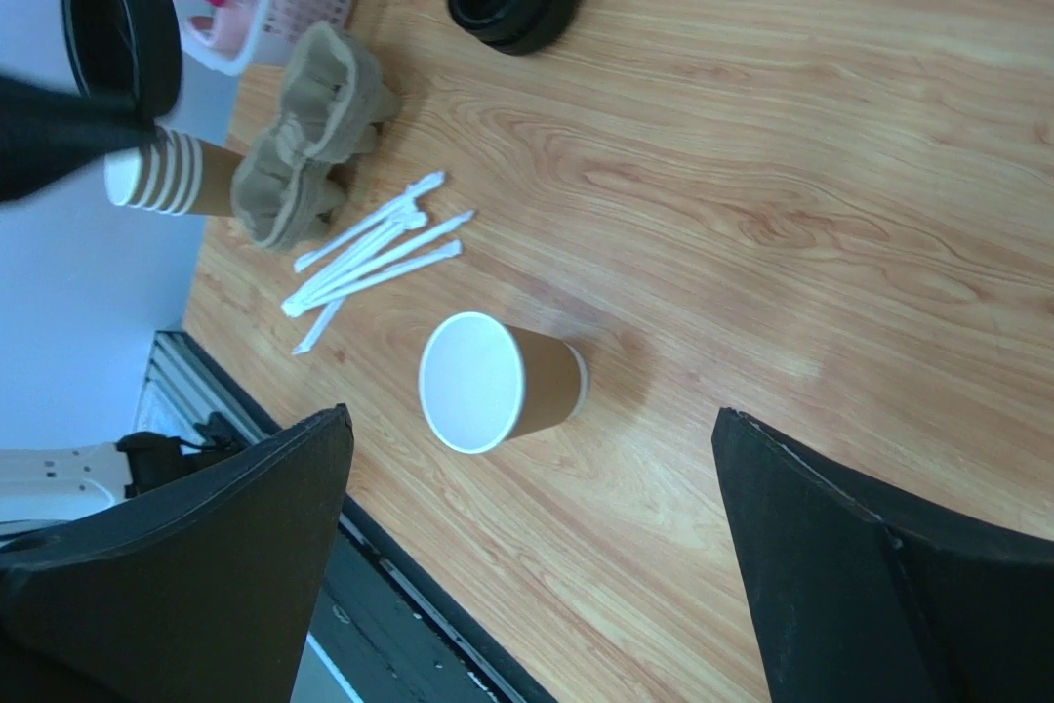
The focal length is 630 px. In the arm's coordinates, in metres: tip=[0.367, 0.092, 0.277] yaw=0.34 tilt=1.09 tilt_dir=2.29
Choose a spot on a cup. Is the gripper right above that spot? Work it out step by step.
Cup: at (504, 374)
Where the gripper would land: (802, 410)
Gap right in the image ~ -0.148 m
Gap up in the image ~ 0.024 m
Image right, in the arm's axes = (cos(yaw), sin(yaw)) = (cos(0.34), sin(0.34)) = (0.943, 0.333)
Image up, in the arm's axes = (-sin(yaw), cos(yaw)) = (-0.333, 0.943)
Move = gap right * image right + gap up * image up = -0.148 * (0.943, 0.333) + 0.024 * (-0.333, 0.943) = (-0.148, -0.027) m
Goal = tip + move = (0.367, 0.092) + (-0.148, -0.027) = (0.219, 0.065) m
Length of the move = sqrt((-0.148)**2 + (-0.027)**2) = 0.150 m
Lined up (within 0.02 m)? 0.150 >= 0.02, so no
